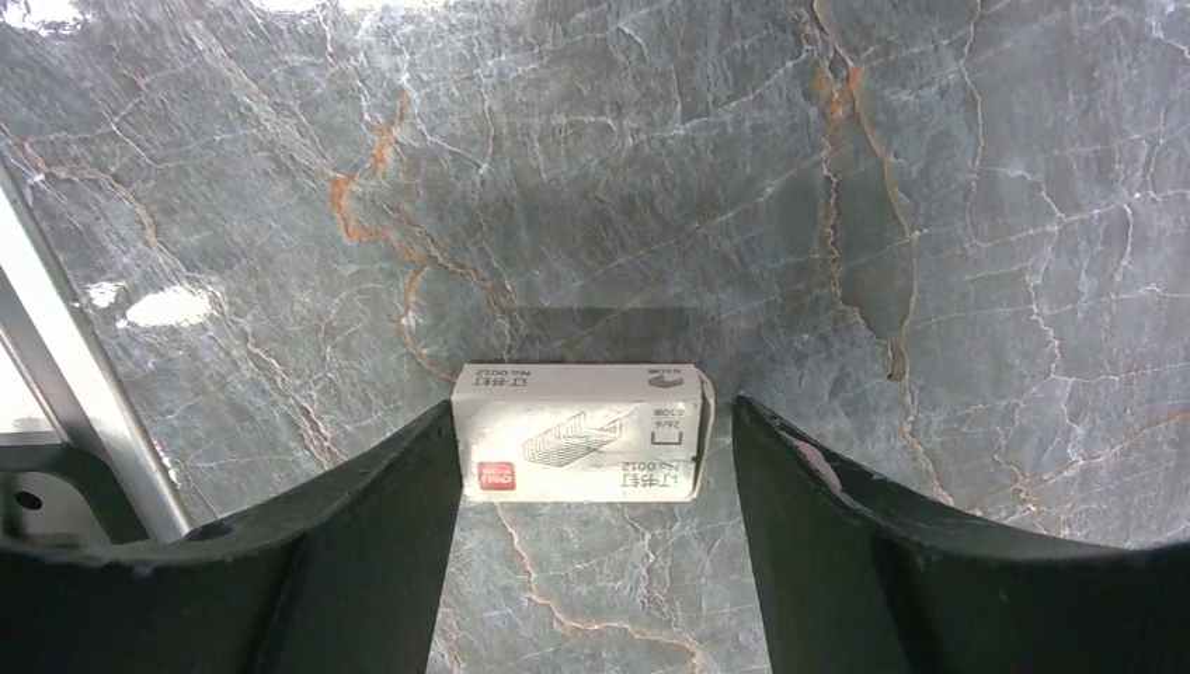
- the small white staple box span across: 0.031 m.
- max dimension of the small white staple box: 0.056 m.
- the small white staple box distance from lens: 0.132 m.
